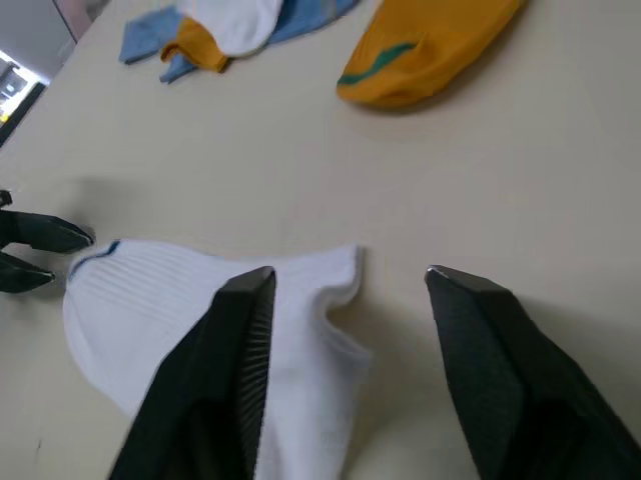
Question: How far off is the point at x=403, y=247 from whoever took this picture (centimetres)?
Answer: It's roughly 13.4 centimetres from the lens.

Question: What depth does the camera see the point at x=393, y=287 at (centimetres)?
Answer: I'd say 12.8 centimetres.

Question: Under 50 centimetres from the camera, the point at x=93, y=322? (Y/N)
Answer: Y

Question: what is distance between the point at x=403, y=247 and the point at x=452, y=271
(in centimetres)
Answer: Best guess: 3.9 centimetres.

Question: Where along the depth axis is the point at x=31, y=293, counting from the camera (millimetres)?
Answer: That's 285 millimetres.

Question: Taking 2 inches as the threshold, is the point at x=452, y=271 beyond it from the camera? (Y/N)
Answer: Y

